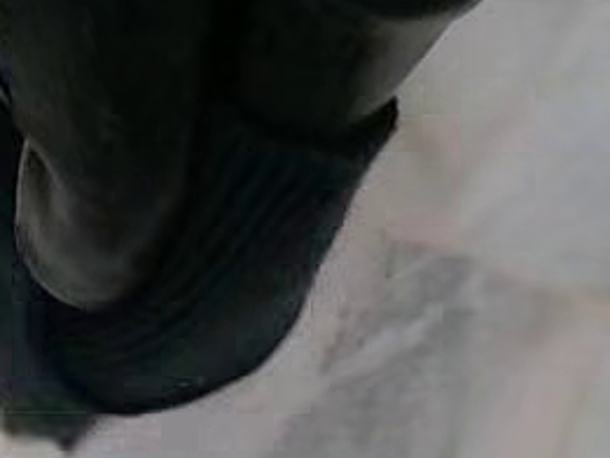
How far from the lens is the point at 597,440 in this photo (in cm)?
78.5

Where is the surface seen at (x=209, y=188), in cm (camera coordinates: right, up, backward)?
(-0.7, 0.3, -7.3)

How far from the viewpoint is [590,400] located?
778 millimetres

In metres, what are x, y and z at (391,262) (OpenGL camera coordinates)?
(0.062, -0.026, -0.716)

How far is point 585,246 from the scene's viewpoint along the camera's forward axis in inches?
30.25

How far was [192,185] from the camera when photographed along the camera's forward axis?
73 millimetres

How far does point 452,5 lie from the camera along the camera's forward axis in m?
0.071

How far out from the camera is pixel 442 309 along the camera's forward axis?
73.1 cm

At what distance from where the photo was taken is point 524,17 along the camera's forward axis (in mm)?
717

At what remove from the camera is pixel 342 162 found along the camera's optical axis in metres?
0.074

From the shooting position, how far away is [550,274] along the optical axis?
2.491 feet

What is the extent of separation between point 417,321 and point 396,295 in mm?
26

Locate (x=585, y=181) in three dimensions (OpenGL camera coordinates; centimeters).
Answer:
(21.0, 3.4, -76.5)
